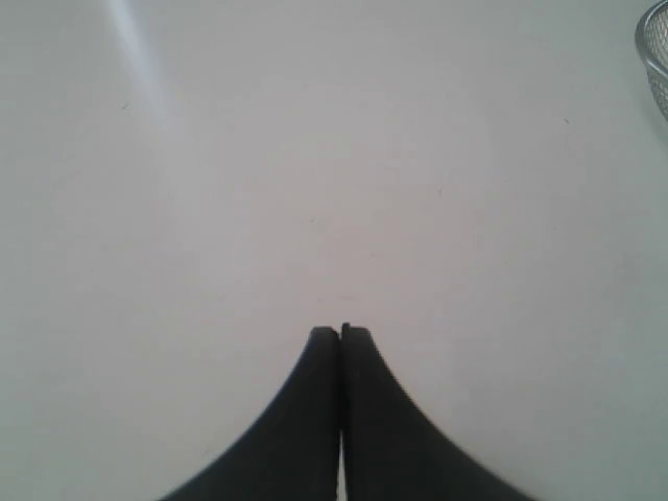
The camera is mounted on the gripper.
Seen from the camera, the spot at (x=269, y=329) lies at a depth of 26.2 cm.
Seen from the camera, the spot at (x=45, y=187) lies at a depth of 36.5 cm.
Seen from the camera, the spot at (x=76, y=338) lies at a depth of 26.8 cm.
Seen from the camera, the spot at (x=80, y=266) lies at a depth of 30.5 cm.
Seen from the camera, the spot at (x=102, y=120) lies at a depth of 42.6 cm.
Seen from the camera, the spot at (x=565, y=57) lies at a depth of 43.7 cm.
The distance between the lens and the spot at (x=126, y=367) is 25.2 cm.
